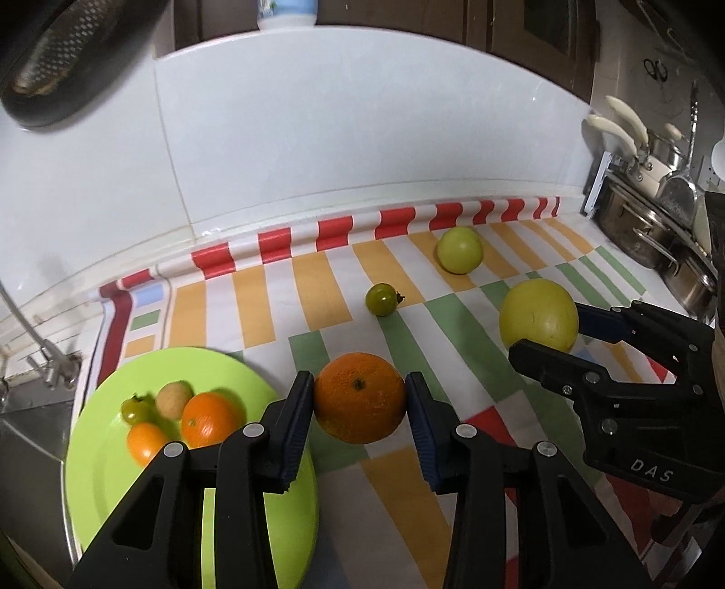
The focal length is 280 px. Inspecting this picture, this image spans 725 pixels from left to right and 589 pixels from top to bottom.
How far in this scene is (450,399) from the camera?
0.621 ft

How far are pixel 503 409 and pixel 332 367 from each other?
0.148m

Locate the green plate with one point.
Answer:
[104, 475]

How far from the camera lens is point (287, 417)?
8.5 centimetres

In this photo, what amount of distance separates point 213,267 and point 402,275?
0.675 feet

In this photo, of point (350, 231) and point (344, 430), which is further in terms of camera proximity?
point (350, 231)

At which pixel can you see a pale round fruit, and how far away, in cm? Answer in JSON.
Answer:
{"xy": [174, 398], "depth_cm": 15.5}

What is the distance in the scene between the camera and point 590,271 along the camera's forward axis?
0.994 feet

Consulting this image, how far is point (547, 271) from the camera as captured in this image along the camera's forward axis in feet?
0.976

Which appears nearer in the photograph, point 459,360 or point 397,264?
point 459,360

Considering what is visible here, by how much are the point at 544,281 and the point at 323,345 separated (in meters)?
0.168

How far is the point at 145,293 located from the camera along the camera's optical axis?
25.5cm

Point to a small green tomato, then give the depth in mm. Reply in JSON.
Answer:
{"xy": [135, 408], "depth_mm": 143}

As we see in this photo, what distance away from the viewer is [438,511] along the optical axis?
13.4cm

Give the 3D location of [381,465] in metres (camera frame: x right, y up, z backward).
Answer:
(0.014, -0.100, -0.157)

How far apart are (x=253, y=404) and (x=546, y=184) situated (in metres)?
0.543

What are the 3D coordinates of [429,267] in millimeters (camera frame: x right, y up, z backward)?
(76, 44, -292)

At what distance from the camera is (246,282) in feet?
0.898

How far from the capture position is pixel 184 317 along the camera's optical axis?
0.790 feet

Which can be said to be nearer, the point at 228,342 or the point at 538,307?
the point at 538,307
